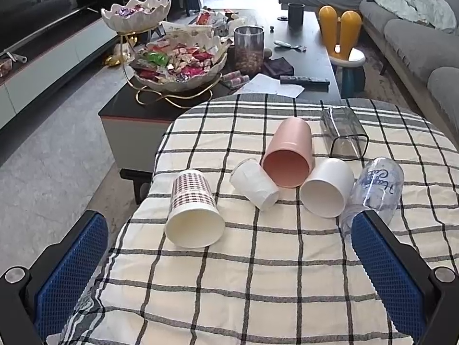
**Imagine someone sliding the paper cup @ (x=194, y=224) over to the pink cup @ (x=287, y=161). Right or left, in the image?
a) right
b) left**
a)

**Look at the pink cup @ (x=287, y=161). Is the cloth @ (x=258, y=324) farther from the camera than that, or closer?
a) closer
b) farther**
a)

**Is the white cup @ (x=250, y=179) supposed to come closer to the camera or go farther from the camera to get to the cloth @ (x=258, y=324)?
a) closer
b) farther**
a)

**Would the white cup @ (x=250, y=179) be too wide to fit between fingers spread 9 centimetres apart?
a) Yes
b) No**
b)

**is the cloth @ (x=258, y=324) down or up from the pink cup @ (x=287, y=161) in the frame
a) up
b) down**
b)

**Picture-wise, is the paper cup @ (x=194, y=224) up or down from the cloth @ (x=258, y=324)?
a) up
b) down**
a)

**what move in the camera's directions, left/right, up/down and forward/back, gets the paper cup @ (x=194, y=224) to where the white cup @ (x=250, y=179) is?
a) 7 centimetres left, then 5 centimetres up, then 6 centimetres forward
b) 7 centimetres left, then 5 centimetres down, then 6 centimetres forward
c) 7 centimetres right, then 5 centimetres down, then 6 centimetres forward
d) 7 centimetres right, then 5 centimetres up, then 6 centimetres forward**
d)

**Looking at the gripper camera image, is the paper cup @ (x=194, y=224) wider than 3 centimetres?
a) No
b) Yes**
b)

